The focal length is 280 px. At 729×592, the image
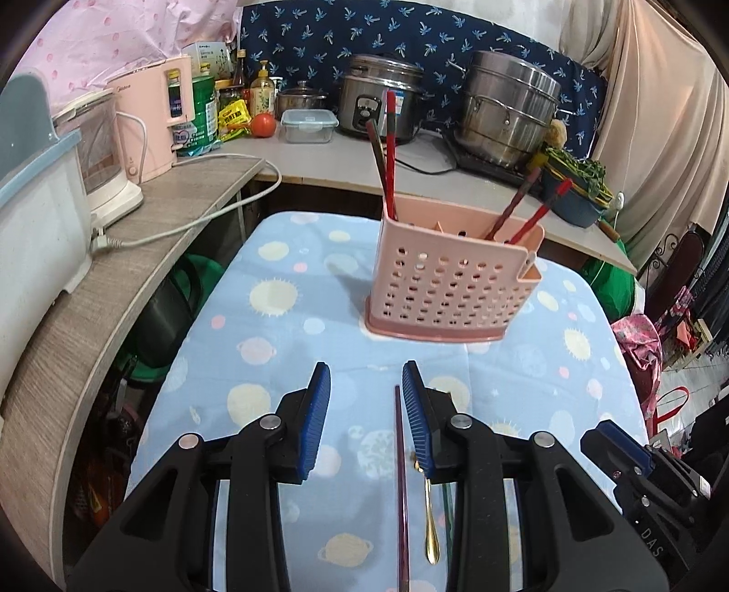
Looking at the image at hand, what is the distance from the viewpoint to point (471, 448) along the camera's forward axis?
64mm

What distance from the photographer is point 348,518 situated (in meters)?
0.182

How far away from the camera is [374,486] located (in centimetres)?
20.6

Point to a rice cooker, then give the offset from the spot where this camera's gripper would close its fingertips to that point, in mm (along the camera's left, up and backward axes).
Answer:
[378,100], offset (-37, 555, -488)

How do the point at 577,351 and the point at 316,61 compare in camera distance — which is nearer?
the point at 577,351

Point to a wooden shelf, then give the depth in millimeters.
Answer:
(137, 292), 229 millimeters

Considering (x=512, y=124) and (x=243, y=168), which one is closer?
(x=243, y=168)

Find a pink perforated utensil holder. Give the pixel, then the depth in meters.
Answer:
(447, 292), 0.270 meters

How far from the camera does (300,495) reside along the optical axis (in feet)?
0.627

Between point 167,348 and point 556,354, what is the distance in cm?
67.1

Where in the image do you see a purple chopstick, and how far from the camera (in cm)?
(400,456), 22.8 cm

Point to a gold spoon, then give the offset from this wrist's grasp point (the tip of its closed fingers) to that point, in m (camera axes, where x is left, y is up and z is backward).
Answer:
(429, 524), offset (-0.057, -0.168, -0.051)

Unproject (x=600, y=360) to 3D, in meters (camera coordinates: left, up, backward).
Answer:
(-0.382, -0.106, -0.325)

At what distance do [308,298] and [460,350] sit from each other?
0.197 meters

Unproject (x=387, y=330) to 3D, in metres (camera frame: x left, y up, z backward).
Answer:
(-0.026, -0.040, -0.320)

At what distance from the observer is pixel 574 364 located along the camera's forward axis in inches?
12.44

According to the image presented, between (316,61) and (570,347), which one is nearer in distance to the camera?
(570,347)

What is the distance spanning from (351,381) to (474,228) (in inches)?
8.24

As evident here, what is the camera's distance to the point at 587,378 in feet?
0.984

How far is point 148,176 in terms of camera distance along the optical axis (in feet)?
1.297

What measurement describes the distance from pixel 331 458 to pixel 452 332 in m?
0.194

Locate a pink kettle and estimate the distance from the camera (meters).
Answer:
(155, 119), 0.342 meters

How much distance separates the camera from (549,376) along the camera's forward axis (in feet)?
0.977
